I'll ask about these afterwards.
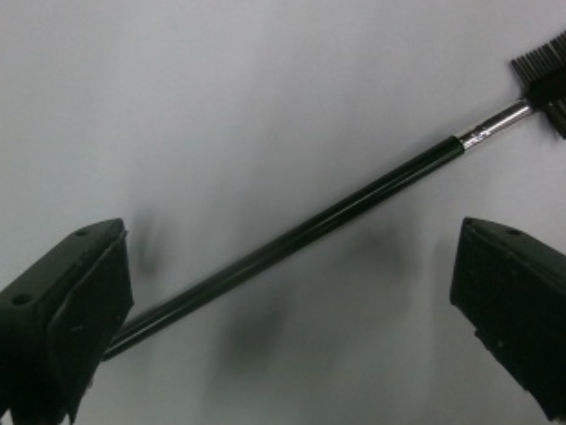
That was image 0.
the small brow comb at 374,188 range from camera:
10.8 centimetres
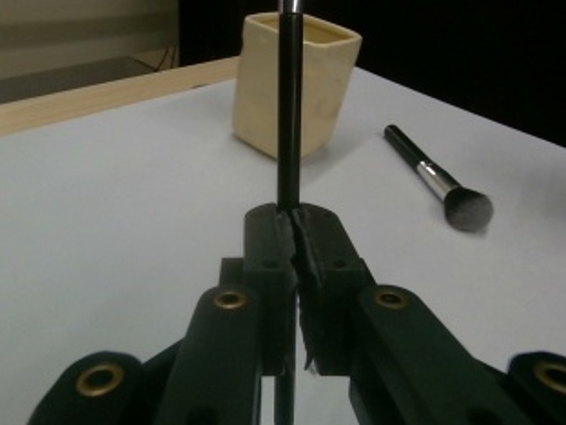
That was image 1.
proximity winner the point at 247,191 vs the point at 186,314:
The point at 186,314
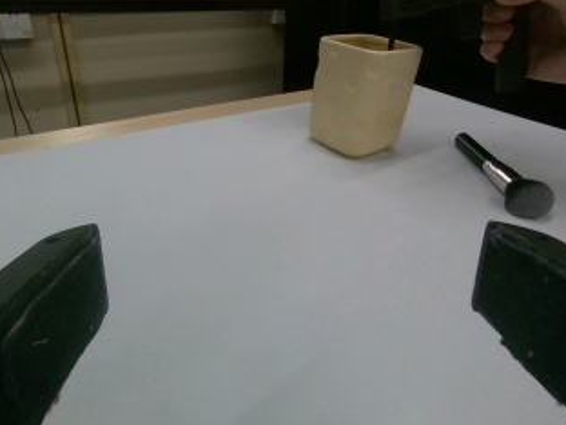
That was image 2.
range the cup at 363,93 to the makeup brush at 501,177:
15.4 centimetres
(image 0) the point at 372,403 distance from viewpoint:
11.6 centimetres
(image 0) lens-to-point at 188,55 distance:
10.4 centimetres
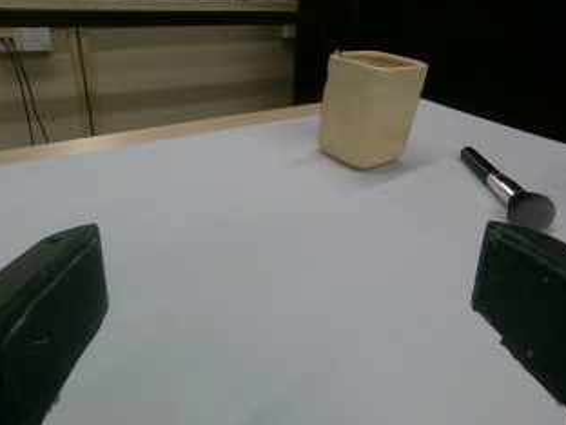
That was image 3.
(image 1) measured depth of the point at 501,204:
38.8 centimetres
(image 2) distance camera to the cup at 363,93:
38.1 centimetres
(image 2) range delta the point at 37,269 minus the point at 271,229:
-23.6 centimetres
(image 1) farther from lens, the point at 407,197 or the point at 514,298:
The point at 407,197
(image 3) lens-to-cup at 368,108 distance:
39.9 centimetres
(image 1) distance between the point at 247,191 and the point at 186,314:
12.9 centimetres
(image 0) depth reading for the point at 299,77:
10.8 centimetres
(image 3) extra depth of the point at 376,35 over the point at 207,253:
108.2 centimetres
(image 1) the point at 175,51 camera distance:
184.9 centimetres
